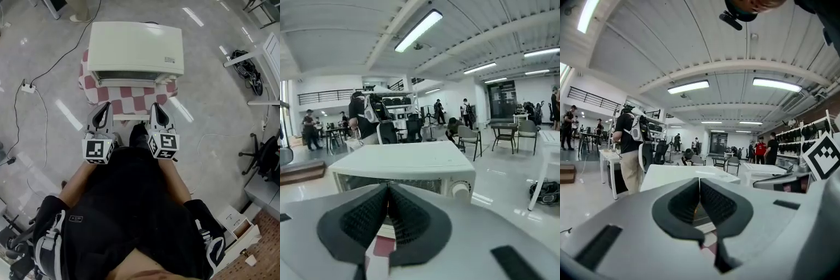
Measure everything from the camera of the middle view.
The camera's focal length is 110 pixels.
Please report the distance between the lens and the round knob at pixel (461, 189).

9.7 inches or so.

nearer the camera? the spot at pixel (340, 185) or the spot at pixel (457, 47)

It looks like the spot at pixel (340, 185) is nearer.

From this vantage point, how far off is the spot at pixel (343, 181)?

That's 12.2 inches.

